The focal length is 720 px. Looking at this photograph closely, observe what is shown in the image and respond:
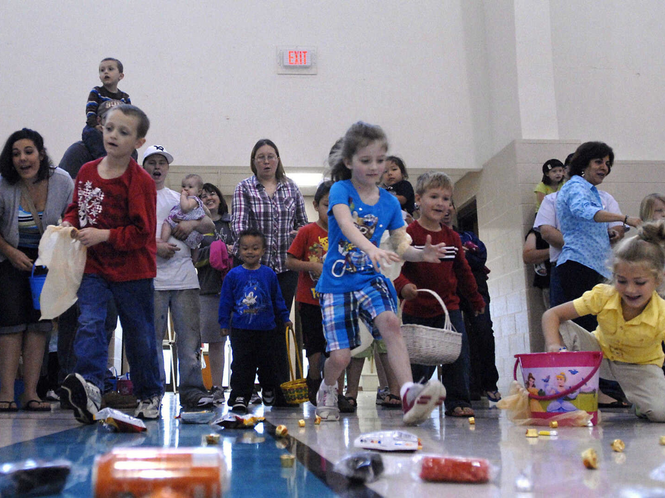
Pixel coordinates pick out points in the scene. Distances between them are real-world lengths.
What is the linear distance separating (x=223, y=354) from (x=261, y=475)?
362 cm

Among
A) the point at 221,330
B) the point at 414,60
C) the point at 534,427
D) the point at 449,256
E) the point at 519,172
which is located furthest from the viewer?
the point at 414,60

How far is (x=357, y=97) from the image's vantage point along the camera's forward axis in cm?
769

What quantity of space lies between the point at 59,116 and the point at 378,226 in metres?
5.35

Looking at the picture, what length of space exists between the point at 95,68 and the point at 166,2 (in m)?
1.03

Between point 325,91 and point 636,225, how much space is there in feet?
14.2

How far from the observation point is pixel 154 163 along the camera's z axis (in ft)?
15.2

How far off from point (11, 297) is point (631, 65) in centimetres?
607

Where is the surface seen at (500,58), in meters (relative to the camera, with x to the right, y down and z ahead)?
(1.70, -1.93, 7.31)

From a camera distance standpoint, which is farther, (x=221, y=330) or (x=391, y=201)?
(x=221, y=330)

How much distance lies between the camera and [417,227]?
154 inches

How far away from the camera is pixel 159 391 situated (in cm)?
333

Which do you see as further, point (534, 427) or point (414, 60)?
point (414, 60)

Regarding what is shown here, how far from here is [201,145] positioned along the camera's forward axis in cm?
750

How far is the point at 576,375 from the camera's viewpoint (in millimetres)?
3113

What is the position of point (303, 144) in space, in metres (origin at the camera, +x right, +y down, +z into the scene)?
(-0.31, -1.10, 7.59)

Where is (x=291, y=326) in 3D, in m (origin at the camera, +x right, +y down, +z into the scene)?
(-0.26, 0.49, 4.56)

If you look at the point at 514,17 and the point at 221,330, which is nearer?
the point at 221,330

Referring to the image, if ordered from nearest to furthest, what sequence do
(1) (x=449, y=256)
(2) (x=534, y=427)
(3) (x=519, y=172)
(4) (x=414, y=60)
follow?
(2) (x=534, y=427)
(1) (x=449, y=256)
(3) (x=519, y=172)
(4) (x=414, y=60)

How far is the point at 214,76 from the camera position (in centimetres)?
764

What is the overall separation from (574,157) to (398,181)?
1188 mm

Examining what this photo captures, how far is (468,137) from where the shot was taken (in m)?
7.67

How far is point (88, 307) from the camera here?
3.13m
